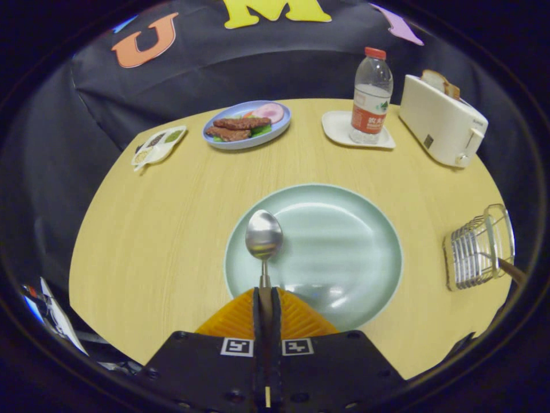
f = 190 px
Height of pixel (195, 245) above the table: 0.000 metres.
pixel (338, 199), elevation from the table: 0.019 metres.
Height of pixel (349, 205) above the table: 0.018 metres.
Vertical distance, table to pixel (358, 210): 0.017 metres.
